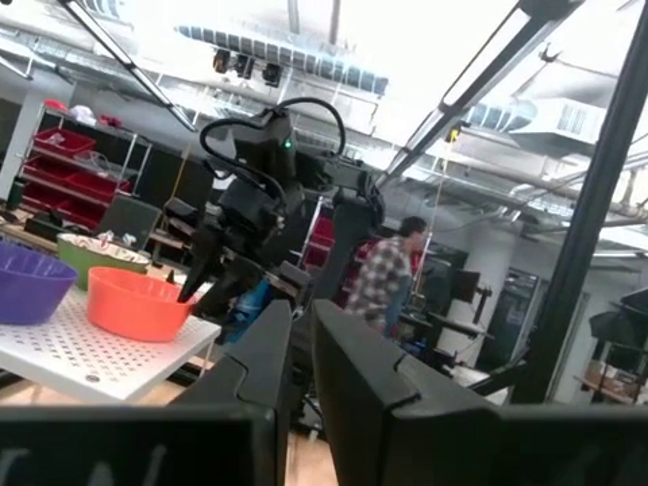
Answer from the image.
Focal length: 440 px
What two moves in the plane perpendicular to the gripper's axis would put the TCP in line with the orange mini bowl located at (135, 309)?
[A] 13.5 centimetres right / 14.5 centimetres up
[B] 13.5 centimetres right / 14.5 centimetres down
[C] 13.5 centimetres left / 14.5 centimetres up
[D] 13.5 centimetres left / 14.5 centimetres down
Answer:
D
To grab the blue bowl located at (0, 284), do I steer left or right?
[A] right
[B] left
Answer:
B
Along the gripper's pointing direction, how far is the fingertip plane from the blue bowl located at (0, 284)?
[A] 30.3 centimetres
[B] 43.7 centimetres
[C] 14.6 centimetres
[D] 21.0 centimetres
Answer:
D
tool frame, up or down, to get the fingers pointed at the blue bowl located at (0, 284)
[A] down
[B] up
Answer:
A
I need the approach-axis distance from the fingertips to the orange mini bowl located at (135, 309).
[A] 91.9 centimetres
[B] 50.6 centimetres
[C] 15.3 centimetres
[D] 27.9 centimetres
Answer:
D
